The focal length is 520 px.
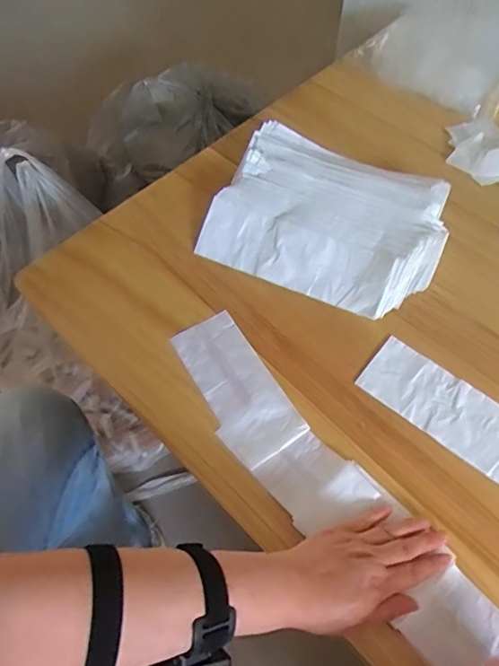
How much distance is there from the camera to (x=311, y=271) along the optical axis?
0.659 metres

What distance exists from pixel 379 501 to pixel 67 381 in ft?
2.266

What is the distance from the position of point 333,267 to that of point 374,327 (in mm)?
93

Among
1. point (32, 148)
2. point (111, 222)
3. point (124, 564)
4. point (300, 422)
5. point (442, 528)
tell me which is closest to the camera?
point (124, 564)

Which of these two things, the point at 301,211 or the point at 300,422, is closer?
the point at 300,422

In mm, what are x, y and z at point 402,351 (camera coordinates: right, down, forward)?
(181, 22, 612)

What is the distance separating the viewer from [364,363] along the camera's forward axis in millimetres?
605

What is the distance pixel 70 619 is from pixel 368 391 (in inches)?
15.15

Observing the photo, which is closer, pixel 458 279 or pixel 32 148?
pixel 458 279

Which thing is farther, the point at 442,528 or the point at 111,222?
the point at 111,222

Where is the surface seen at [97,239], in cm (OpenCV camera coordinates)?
(-20.6, -12.7, 70.2)

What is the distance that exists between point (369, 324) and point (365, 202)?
16.5cm

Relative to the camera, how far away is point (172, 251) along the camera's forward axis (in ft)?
2.287

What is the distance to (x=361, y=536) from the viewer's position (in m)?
0.481

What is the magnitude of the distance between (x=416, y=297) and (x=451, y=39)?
447mm

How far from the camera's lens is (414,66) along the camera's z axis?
0.806 m

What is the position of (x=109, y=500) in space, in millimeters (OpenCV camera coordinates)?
(-198, 238, 734)

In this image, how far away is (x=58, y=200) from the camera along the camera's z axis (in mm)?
881

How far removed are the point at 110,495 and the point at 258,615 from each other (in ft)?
1.294

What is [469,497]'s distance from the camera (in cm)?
52.3

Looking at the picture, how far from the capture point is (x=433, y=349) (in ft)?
2.065

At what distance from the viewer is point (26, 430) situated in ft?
2.057

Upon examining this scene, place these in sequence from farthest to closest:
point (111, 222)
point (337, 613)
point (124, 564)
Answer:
point (111, 222) → point (337, 613) → point (124, 564)
